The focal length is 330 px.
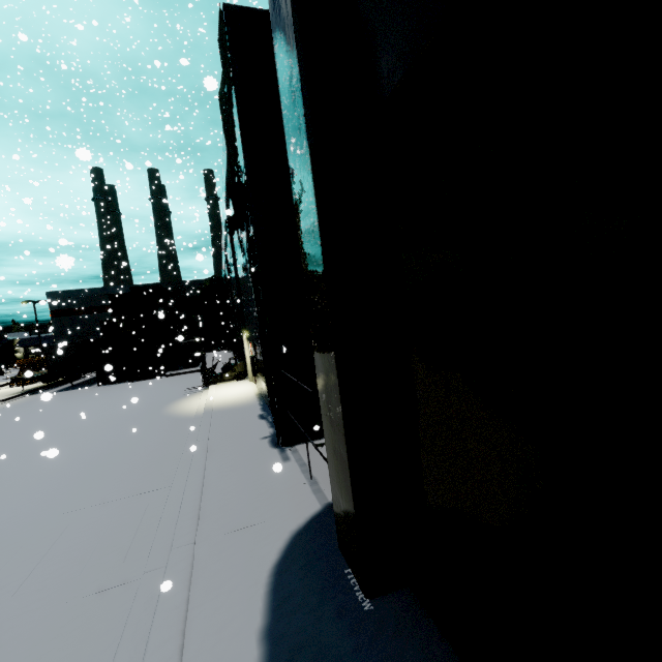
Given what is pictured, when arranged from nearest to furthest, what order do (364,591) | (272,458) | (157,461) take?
1. (364,591)
2. (272,458)
3. (157,461)

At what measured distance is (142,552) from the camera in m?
5.38

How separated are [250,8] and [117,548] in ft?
39.2

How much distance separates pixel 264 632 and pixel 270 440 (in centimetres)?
575

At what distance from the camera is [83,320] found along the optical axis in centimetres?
4447

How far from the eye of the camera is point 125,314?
35.9m

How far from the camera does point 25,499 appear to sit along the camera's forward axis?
7.96 meters

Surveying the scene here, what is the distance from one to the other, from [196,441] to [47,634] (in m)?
6.39

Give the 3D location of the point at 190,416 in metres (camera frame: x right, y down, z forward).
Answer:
(-5.89, 3.58, 13.90)

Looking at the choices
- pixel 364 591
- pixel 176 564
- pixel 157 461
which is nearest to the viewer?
pixel 364 591

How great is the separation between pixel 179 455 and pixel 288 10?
32.8ft

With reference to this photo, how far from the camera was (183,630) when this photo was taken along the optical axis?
140 inches

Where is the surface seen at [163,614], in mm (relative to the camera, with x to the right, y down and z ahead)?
(-1896, 3222, 3756)

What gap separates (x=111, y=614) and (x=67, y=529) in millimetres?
3132

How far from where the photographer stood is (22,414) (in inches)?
762

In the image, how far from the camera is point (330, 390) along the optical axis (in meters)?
3.89

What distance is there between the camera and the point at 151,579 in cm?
465

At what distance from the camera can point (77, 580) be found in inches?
194

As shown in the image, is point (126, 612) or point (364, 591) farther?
point (126, 612)

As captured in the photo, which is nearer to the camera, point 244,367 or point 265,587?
point 265,587

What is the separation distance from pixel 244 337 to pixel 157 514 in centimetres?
1280

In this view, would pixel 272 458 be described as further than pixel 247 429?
No

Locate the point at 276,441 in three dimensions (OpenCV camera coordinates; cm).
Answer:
(-147, 298, 895)
